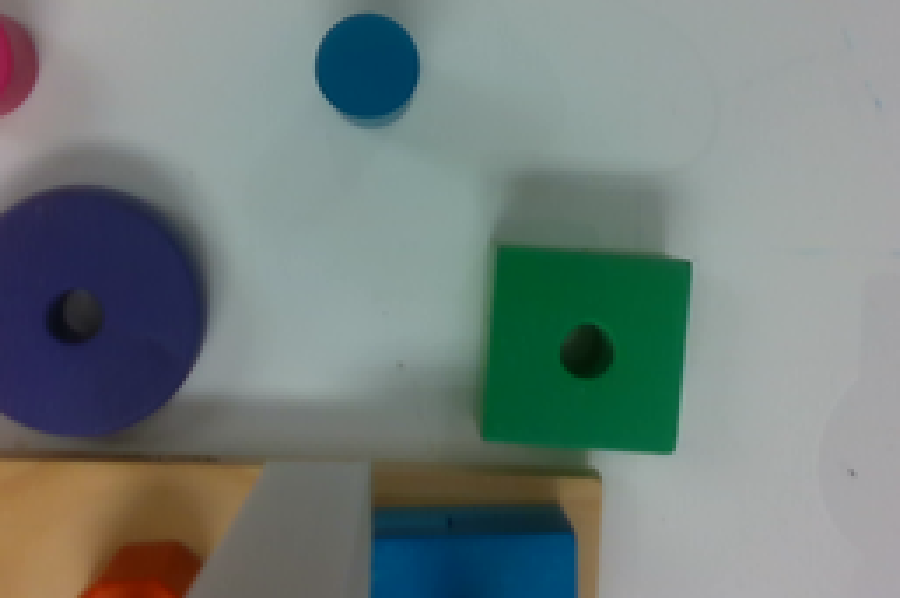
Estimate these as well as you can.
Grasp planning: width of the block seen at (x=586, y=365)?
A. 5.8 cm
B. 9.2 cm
A. 5.8 cm
